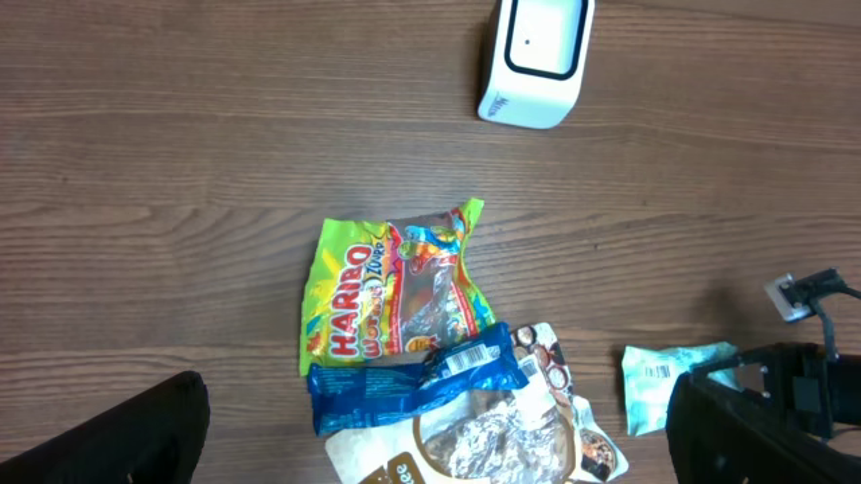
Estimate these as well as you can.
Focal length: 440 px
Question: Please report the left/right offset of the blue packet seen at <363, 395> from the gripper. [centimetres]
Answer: left 5.6

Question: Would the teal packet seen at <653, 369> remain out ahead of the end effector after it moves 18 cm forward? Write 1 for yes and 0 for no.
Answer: 1

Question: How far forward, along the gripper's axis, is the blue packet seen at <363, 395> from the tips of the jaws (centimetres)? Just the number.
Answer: 19.8

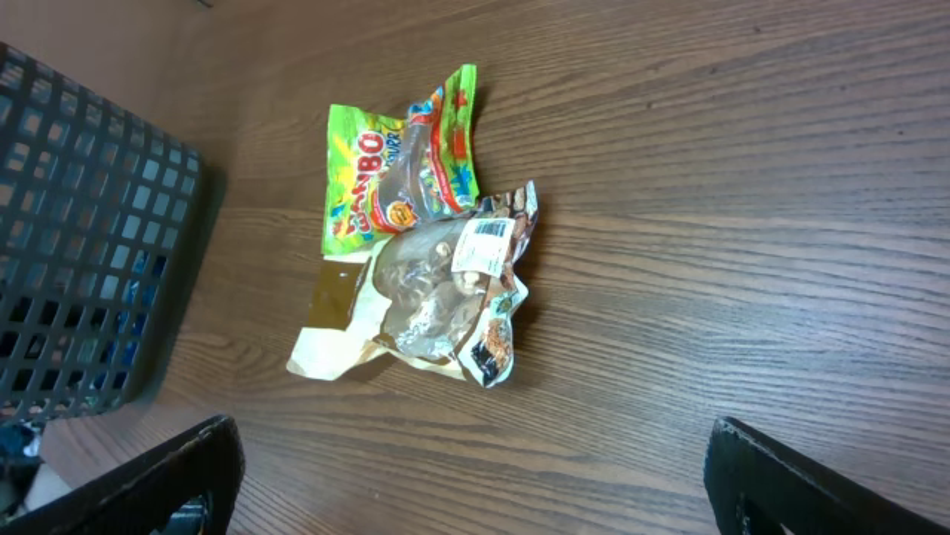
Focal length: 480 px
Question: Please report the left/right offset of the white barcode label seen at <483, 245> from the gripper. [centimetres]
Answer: right 0.8

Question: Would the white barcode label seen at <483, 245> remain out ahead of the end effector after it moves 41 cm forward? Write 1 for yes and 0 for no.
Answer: 0

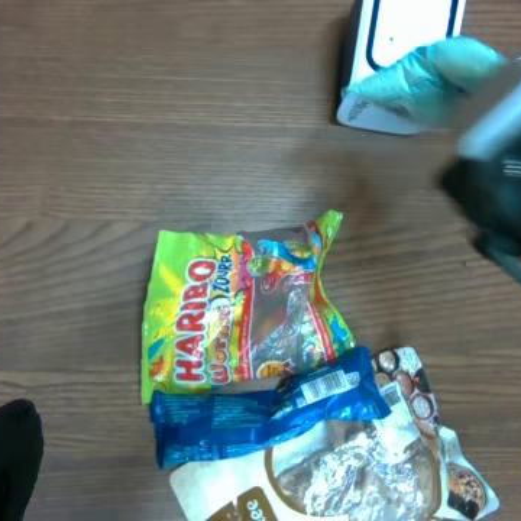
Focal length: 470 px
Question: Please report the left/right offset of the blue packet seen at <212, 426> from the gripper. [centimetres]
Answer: left 5.3

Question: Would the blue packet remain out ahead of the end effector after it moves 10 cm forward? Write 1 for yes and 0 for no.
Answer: 1

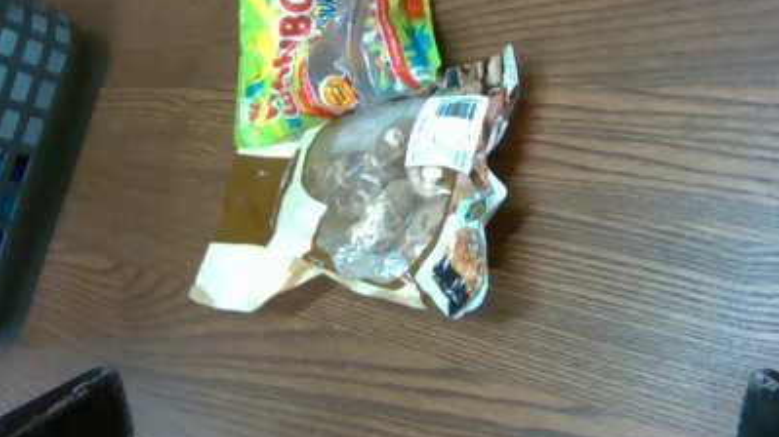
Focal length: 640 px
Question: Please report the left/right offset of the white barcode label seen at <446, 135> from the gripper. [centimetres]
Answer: right 0.8

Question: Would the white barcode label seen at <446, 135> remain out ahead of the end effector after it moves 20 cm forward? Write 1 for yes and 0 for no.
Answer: 1

